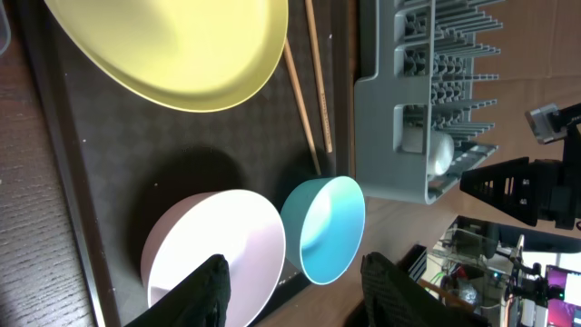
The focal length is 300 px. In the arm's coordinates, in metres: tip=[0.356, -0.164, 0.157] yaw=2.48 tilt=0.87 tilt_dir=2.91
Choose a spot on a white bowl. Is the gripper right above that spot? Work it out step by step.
White bowl: at (224, 222)
Where the gripper would land: (120, 190)
Gap right in the picture ≈ 0.078 m
Gap up in the picture ≈ -0.040 m
Picture right, in the arm's axes = (cos(yaw), sin(yaw)) = (cos(2.48), sin(2.48)) = (-0.789, 0.614)
Picture up, in the arm's axes = (-sin(yaw), cos(yaw)) = (-0.614, -0.789)
Move = gap right × picture right + gap up × picture up = 0.078 × (-0.789, 0.614) + (-0.040) × (-0.614, -0.789) = (-0.037, 0.079) m
New position = tip + move = (0.356, -0.164) + (-0.037, 0.079) = (0.319, -0.085) m
Length of the move = √((-0.037)² + 0.079²) = 0.087 m
Lined up (within 0.02 m)? 0.087 ≥ 0.02, so no
